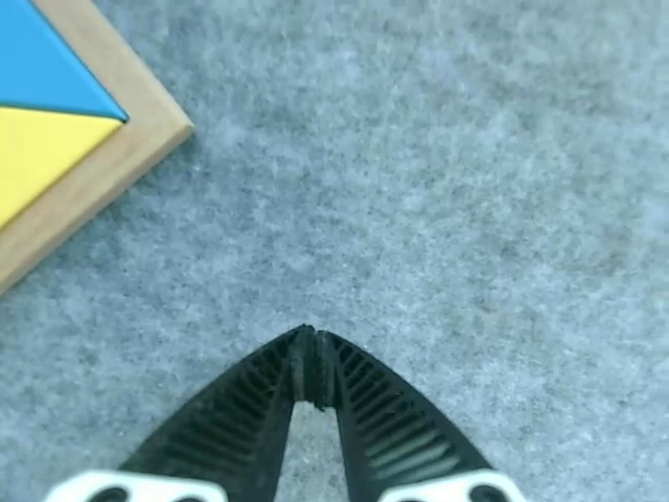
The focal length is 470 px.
Depth to point [407, 329], please.
=> 13.6 centimeters
What is the distance between point [211, 203] and point [267, 249], measured point to point?
=> 1.9 centimeters
depth of point [211, 203]
=> 12.8 centimeters
Estimate the true distance between point [555, 268] and point [463, 24].
=> 7.2 centimeters
If I'm looking through this camera, how far away is point [398, 281]?
=> 13.4 centimeters
How far away from the viewer does point [463, 24] sit?
=> 12.6 centimeters
Can you estimate how far point [585, 183] is from point [407, 329]?
=> 6.5 centimeters
How far from the camera would you say point [585, 183] is?
=> 13.3 centimeters
